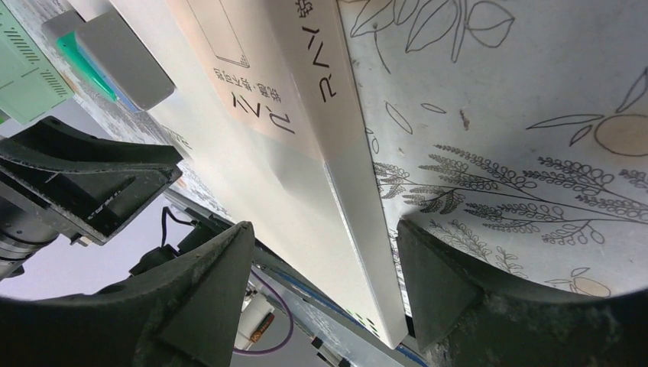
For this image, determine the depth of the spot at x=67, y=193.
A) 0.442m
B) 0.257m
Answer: B
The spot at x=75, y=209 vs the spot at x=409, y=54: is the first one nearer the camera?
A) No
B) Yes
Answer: A
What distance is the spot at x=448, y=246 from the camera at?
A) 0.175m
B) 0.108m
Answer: B
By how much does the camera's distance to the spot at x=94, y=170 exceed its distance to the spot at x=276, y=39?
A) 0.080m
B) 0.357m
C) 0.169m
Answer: C
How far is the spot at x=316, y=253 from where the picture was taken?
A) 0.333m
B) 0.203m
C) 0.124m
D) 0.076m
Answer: B
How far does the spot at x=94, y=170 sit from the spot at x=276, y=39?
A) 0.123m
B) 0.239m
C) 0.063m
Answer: B
